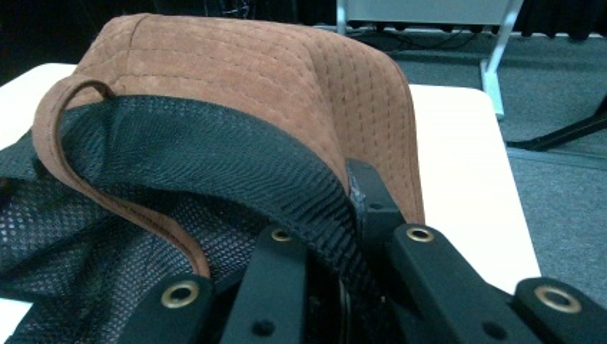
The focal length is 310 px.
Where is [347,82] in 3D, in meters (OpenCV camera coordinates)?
(0.020, -0.041, 0.142)

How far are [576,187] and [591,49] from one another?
3.751 ft

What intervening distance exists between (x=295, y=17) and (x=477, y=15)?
86.0 cm

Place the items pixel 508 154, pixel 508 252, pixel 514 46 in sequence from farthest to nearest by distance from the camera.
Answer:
1. pixel 514 46
2. pixel 508 154
3. pixel 508 252

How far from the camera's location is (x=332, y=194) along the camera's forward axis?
0.274ft

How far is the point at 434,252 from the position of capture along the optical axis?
0.219ft

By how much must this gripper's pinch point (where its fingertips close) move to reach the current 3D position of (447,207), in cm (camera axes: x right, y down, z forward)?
(12.9, 2.7, 18.5)

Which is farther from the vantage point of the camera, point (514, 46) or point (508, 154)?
point (514, 46)

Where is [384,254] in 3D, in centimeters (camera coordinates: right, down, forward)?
(2.0, 2.1, 7.8)

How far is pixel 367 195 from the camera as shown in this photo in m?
0.087

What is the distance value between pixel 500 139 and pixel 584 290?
2.527 ft

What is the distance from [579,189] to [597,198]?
51mm

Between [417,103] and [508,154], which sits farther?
[508,154]

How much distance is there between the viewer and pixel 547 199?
3.333ft

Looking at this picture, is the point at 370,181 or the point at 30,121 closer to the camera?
the point at 370,181

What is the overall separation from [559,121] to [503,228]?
136.8 cm

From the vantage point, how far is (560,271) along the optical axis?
85.1 cm

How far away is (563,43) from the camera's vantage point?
68.72 inches

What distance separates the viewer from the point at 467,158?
0.339m

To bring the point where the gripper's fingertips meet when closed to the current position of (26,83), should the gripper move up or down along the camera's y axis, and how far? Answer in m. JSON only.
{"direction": "up", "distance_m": 0.164}

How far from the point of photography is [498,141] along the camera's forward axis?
1.162ft

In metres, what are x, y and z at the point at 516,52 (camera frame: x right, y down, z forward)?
(1.185, -0.664, 1.717)

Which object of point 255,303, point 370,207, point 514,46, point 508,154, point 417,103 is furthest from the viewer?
point 514,46

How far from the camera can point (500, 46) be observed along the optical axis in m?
1.437

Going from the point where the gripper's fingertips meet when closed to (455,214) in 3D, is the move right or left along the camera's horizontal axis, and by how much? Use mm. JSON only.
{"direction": "right", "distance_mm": 134}

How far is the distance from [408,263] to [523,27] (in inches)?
90.18

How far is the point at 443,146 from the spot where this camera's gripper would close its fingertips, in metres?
0.288
